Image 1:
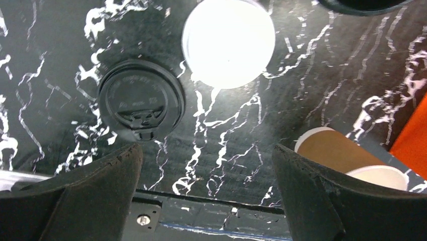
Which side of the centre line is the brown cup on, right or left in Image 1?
right
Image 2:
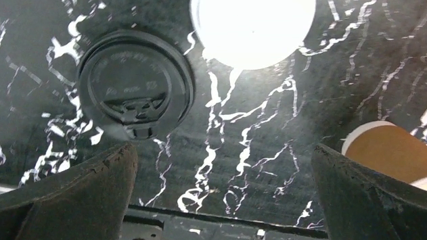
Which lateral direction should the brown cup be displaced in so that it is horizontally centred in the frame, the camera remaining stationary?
left
